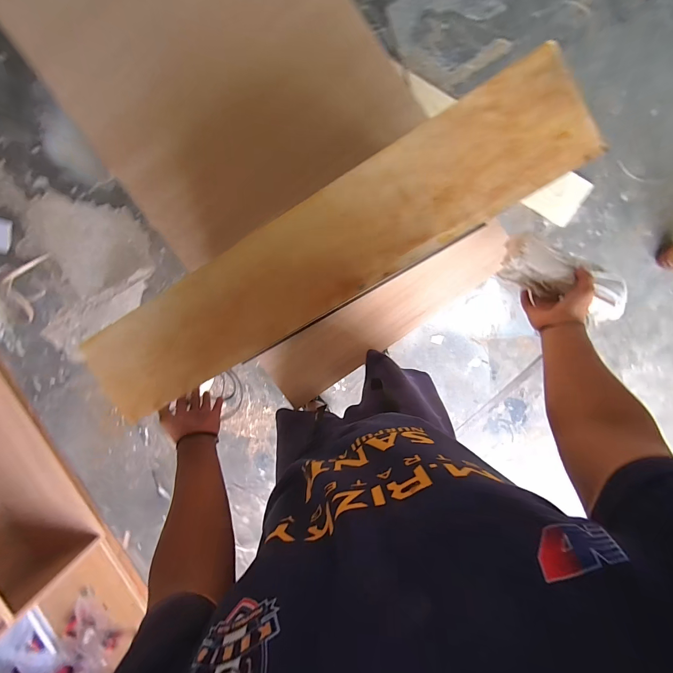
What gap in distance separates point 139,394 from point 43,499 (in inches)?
72.59

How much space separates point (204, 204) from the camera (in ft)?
2.707

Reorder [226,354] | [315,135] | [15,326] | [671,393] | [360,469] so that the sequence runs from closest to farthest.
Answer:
[360,469] → [226,354] → [315,135] → [671,393] → [15,326]

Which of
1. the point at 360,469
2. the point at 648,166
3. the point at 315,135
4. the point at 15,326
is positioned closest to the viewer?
the point at 360,469

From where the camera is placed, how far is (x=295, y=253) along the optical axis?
396mm

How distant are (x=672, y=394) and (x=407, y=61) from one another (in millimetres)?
1626

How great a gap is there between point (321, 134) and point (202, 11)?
401 mm

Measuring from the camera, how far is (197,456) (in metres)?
0.489

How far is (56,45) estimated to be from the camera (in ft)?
2.880

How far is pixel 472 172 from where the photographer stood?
37.6cm

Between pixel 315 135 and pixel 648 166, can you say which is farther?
pixel 648 166

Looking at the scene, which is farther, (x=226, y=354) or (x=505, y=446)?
(x=505, y=446)

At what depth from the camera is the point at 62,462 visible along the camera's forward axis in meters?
1.593

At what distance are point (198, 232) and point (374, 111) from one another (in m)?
0.530

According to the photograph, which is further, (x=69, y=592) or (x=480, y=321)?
(x=69, y=592)

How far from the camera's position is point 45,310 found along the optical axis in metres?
1.443

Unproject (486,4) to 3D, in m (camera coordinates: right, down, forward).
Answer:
(0.517, -1.142, 1.110)

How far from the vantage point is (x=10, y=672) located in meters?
1.527

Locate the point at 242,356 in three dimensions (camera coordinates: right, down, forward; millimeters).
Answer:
(-128, 27, 442)

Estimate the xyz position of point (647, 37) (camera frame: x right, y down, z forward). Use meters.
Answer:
(1.088, -1.049, 1.130)

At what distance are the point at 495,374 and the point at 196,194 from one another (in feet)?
3.986

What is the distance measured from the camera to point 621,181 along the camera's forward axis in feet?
3.715

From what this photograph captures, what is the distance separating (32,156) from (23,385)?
3.280 feet
